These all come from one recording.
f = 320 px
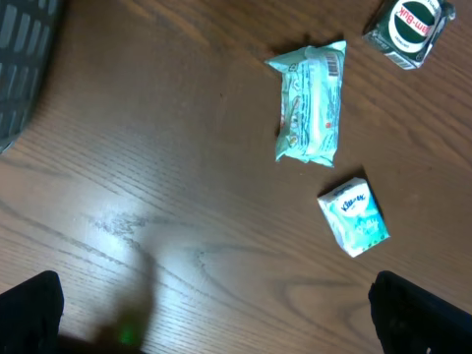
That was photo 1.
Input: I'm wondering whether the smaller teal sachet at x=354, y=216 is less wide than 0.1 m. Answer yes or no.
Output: Yes
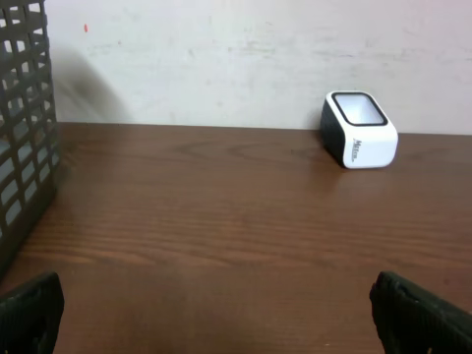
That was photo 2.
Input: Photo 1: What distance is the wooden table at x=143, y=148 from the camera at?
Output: Approximately 0.339 m
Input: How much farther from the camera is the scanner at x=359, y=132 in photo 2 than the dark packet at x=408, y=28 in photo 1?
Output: 0.155 m
